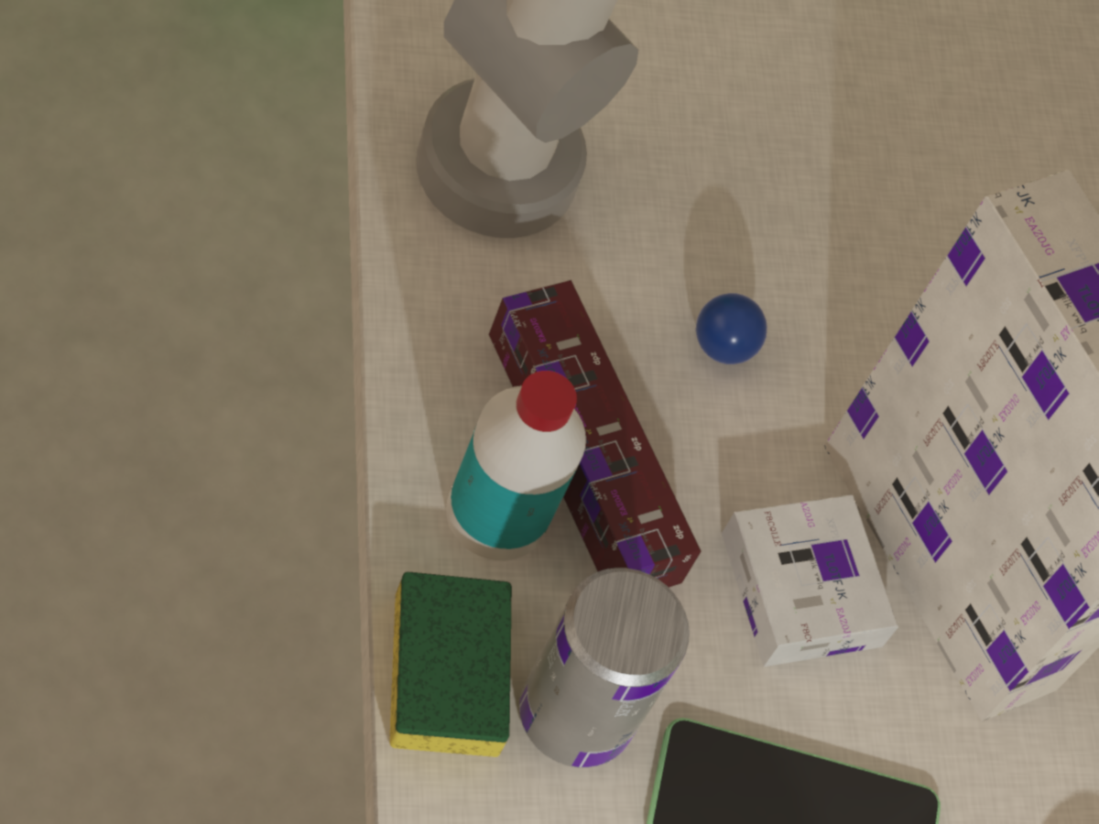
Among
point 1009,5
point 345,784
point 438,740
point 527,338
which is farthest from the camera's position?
point 345,784

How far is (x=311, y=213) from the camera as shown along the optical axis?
2.447m

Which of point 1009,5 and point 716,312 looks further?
point 1009,5

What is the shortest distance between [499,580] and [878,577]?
8.71 inches

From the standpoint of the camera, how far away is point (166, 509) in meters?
2.262

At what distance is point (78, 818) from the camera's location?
210.8cm

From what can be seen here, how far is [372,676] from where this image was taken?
139.1cm

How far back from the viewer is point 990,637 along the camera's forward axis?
1.420 meters

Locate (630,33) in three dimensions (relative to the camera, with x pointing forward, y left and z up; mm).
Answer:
(1648, -52, 245)

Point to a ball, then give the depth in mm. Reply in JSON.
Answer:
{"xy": [731, 329], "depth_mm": 1505}

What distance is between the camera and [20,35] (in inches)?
97.44

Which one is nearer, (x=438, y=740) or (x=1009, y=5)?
(x=438, y=740)

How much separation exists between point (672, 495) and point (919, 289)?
10.26 inches

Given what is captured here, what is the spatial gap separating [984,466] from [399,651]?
33.0 centimetres

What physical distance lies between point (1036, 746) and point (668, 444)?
0.899 ft

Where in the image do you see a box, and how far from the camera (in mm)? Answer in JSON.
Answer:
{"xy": [809, 580], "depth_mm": 1444}

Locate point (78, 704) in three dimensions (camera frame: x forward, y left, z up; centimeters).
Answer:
(215.6, 39.8, -24.7)

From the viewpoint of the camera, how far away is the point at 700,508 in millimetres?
1486

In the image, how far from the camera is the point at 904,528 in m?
1.469
